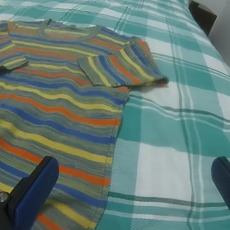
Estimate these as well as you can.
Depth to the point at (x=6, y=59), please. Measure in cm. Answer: ~31.4 cm.
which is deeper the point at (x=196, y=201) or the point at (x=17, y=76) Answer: The point at (x=17, y=76).
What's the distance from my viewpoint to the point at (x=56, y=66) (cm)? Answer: ~32.5 cm.
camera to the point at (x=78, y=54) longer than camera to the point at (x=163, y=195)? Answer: Yep.
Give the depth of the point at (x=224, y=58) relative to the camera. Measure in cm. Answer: ~146.5 cm.
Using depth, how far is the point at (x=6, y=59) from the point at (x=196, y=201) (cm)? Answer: ~41.7 cm.
